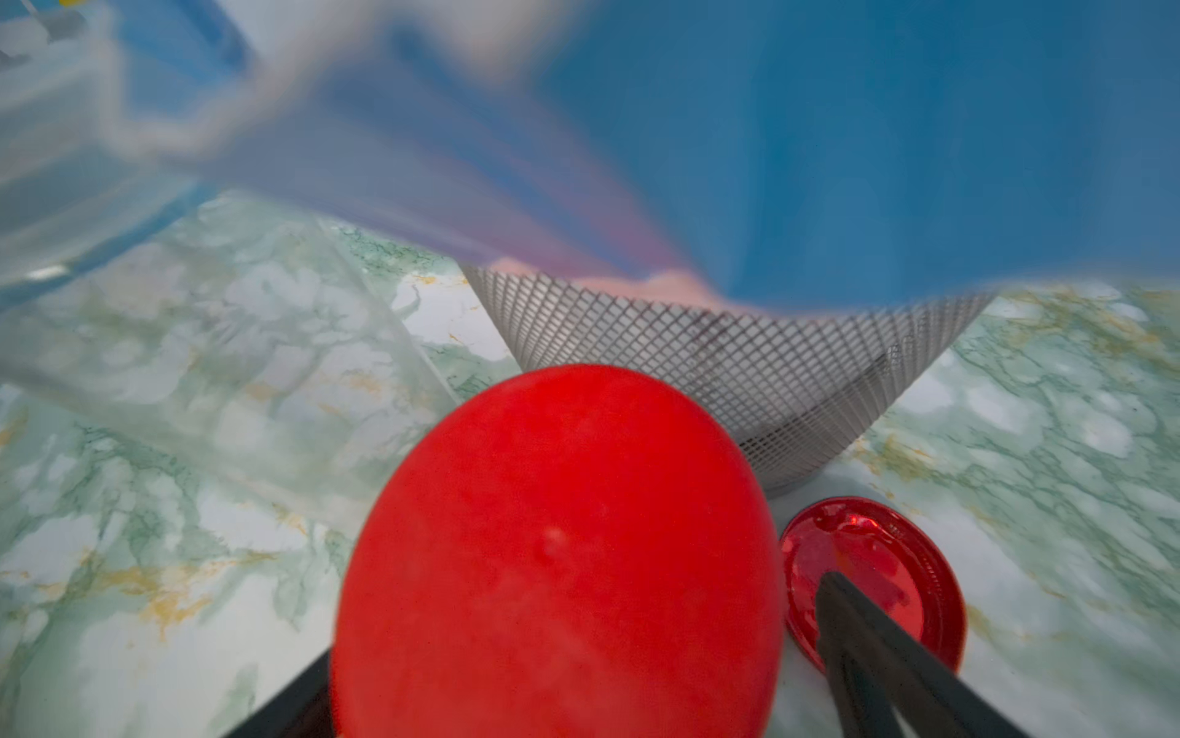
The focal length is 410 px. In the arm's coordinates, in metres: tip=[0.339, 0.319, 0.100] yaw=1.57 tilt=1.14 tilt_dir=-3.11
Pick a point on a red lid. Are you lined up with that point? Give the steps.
Red lid: at (850, 536)
Going straight down, the gripper lands at: (615, 595)
Offset right in the image ≈ 0.093 m
Offset up in the image ≈ 0.036 m
Image right, in the arm's axes = (cos(yaw), sin(yaw)) = (cos(1.57), sin(1.57)) = (0.001, 1.000)
Image up, in the arm's axes = (-sin(yaw), cos(yaw)) = (-1.000, 0.001)
Move = offset right × image right + offset up × image up = 0.093 × (0.001, 1.000) + 0.036 × (-1.000, 0.001) = (-0.036, 0.093) m
Goal = tip + move = (0.339, 0.319) + (-0.036, 0.093) = (0.303, 0.412) m
Distance to move = √((-0.036)² + 0.093²) = 0.100 m
Lined up (within 0.02 m)? 0.100 ≥ 0.02, so no
